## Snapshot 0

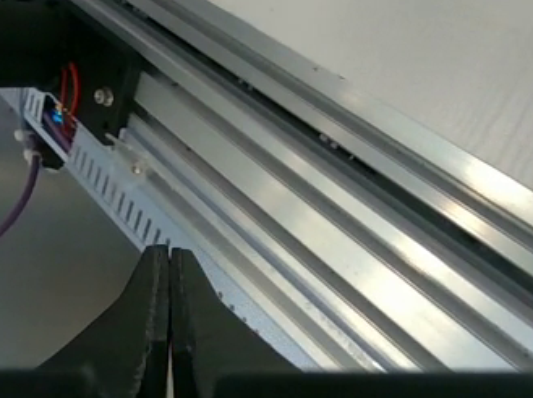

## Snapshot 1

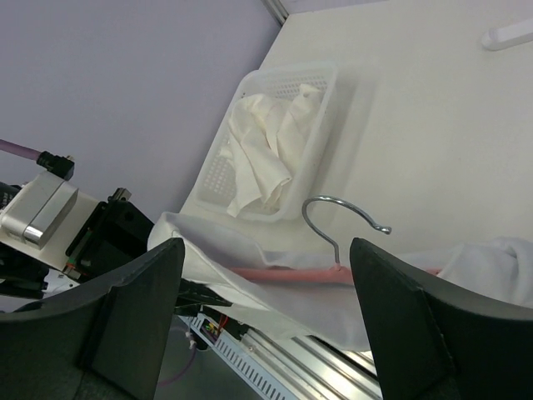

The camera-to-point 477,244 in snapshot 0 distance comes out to 28.0cm.
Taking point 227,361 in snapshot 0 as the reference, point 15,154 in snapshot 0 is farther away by 46.2cm.
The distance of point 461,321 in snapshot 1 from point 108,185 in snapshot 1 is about 81.7cm.
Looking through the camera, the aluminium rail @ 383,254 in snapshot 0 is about 29.8cm away.
